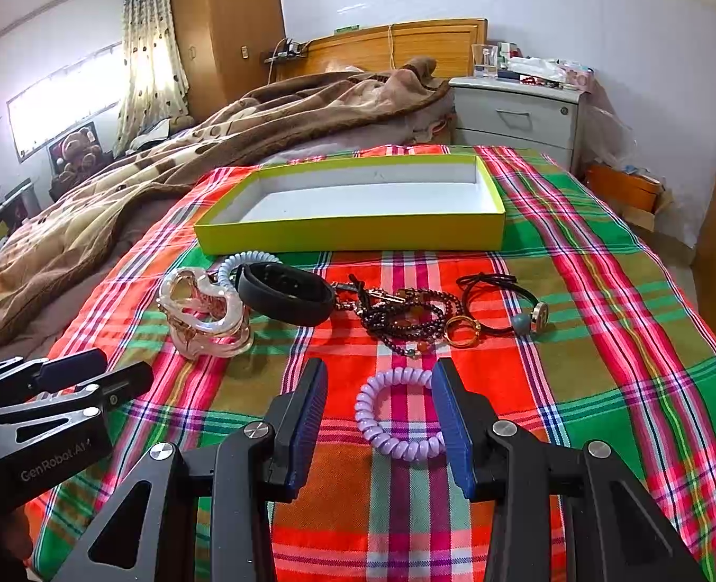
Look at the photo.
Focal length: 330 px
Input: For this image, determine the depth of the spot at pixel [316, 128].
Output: ~27 in
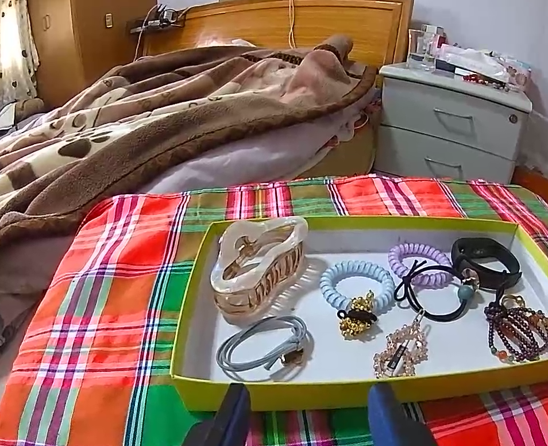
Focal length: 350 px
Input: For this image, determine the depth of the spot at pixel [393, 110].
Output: ~35 in
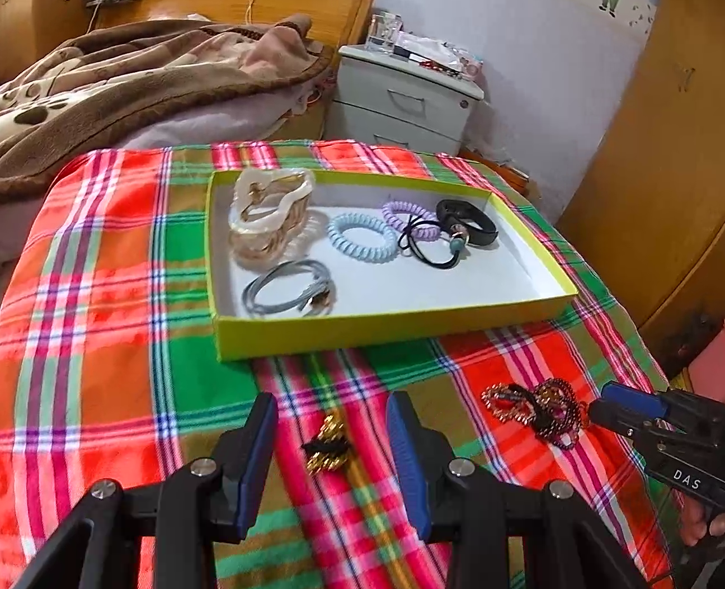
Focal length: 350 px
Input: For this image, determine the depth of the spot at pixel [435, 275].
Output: ~10 in
